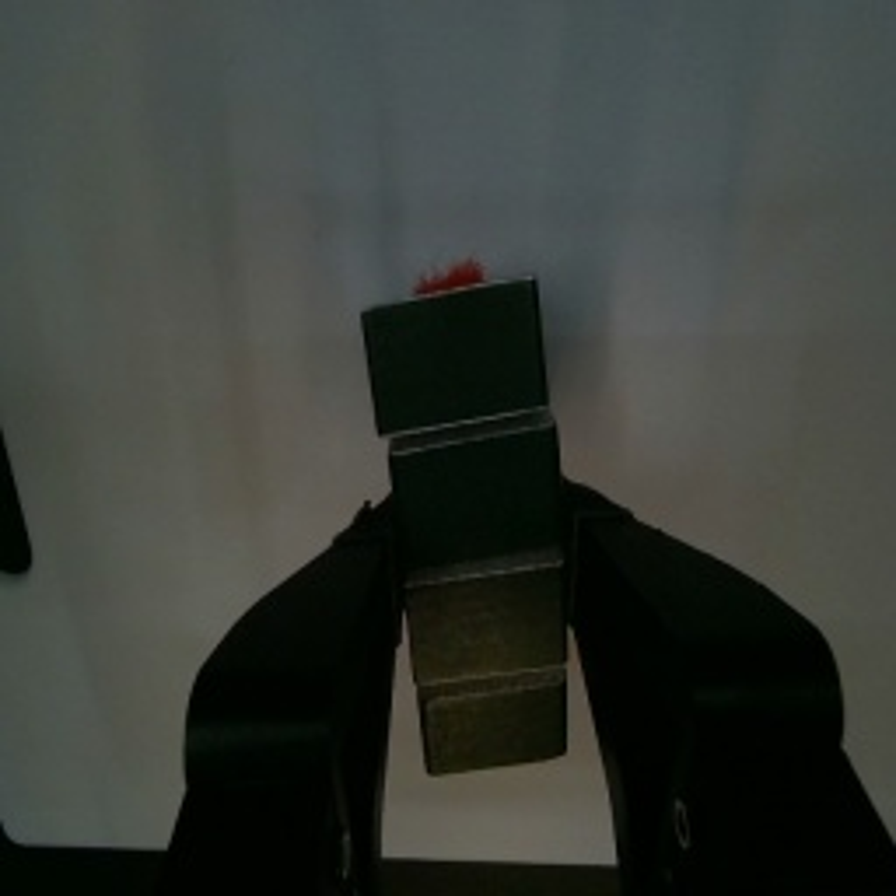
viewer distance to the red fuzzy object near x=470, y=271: 142 mm.
